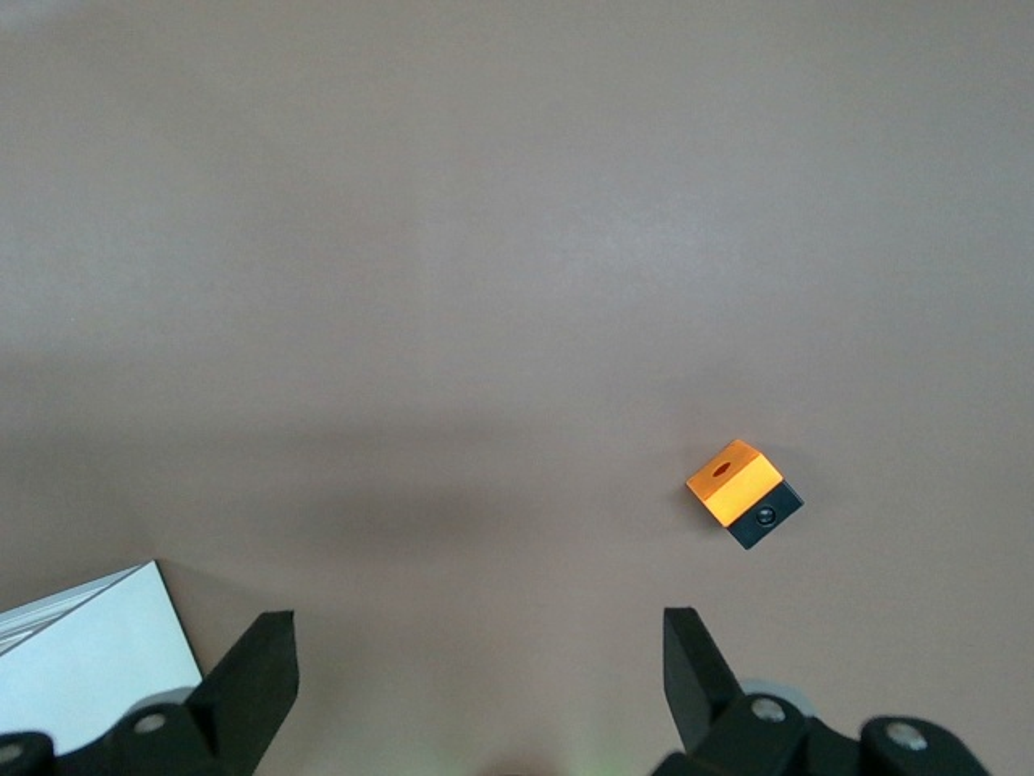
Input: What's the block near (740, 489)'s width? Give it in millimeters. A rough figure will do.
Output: 89
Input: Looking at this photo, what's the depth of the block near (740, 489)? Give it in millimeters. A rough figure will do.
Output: 579
